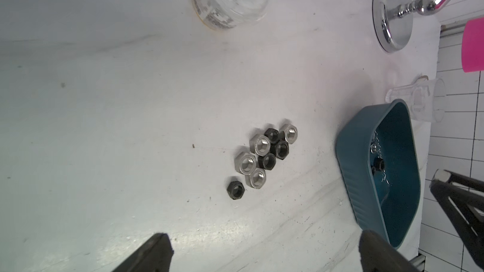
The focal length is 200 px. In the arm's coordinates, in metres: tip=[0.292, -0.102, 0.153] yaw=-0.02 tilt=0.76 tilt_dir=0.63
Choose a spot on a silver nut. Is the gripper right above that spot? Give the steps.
Silver nut: at (246, 160)
Going straight down, the gripper lands at: (177, 174)
Offset right in the image ≈ 0.081 m
Offset up in the image ≈ 0.005 m
Image right, in the arm's axes = (cos(yaw), sin(yaw)) = (cos(-0.02), sin(-0.02)) = (1.000, -0.020)
Image up, in the arm's axes = (-sin(yaw), cos(yaw)) = (0.020, 1.000)
Move = offset right · image right + offset up · image up = 0.081 · (1.000, -0.020) + 0.005 · (0.020, 1.000) = (0.081, 0.003) m
New position = tip + move = (0.292, -0.102) + (0.081, 0.003) = (0.373, -0.099) m
Length of the move = √(0.081² + 0.003²) = 0.081 m
Lined up (within 0.02 m)? 0.081 ≥ 0.02, so no
